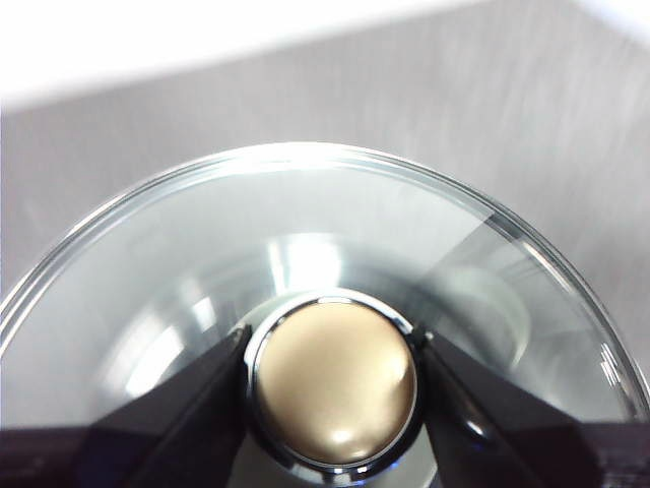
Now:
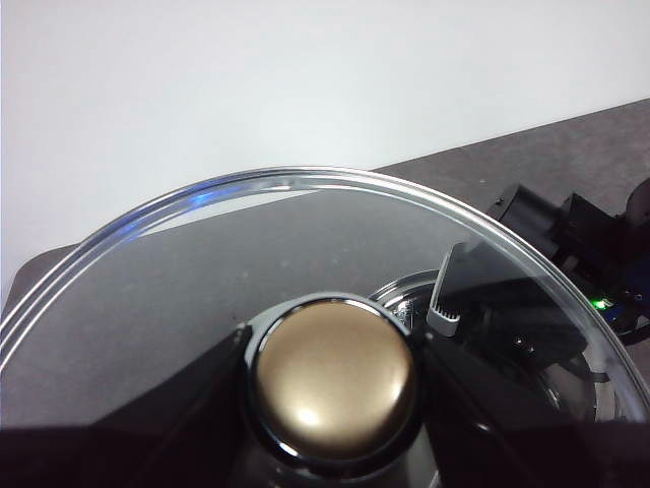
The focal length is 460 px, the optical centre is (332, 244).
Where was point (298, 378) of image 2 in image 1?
moved
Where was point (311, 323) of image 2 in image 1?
moved
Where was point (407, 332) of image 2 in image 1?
on the gripper
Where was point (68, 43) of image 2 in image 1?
out of view
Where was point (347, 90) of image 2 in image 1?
out of view
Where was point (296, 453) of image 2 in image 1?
moved
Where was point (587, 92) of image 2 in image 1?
out of view
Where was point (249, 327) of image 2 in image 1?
on the gripper
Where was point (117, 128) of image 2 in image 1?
out of view
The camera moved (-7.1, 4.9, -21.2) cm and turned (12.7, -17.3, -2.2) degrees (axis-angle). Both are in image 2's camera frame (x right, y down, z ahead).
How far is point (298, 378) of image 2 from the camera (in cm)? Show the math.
Same point in image 1: it moved, so can't triangulate
Depth ≈ 10.7 cm
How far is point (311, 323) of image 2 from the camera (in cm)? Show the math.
Same point in image 1: it moved, so can't triangulate
Depth ≈ 11.5 cm
